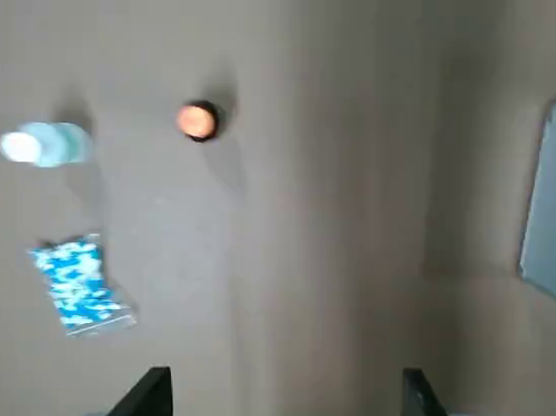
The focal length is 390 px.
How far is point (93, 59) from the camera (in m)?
0.45
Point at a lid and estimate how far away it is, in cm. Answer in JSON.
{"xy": [19, 146], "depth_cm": 38.0}
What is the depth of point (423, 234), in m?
0.55
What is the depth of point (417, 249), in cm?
55.7
